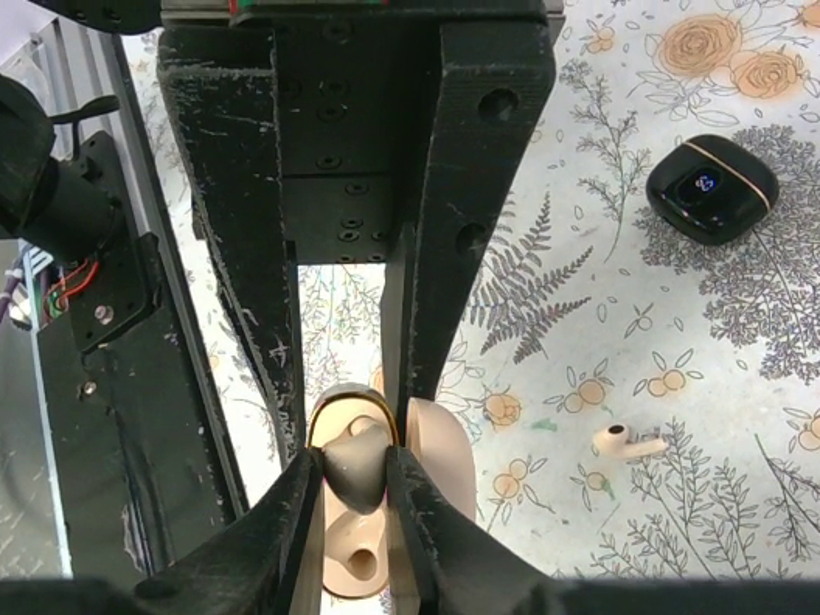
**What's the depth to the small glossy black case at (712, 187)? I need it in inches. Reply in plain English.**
The small glossy black case at (712, 187) lies at roughly 12.0 inches from the camera.

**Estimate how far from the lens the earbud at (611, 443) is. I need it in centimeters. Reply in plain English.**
The camera sees the earbud at (611, 443) at a depth of 30.4 centimeters.

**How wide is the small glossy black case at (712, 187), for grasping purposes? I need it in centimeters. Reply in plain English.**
In reality, the small glossy black case at (712, 187) is 5.1 centimeters wide.

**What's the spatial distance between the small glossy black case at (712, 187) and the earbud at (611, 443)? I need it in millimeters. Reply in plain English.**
Straight-line distance, the small glossy black case at (712, 187) to the earbud at (611, 443): 126 millimeters.

